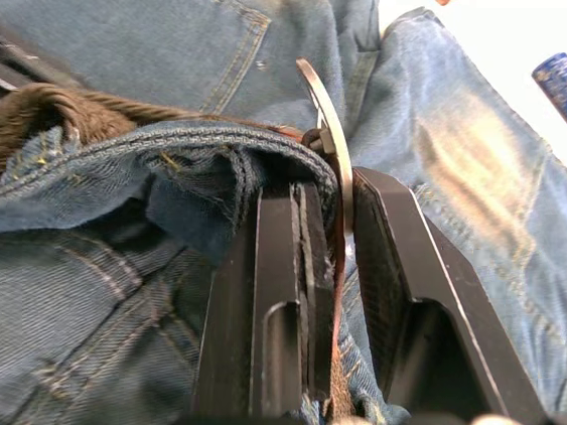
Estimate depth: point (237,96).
9 in
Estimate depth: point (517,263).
11 in
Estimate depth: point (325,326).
3 in
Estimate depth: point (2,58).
5 in
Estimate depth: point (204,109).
8 in
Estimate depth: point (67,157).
3 in
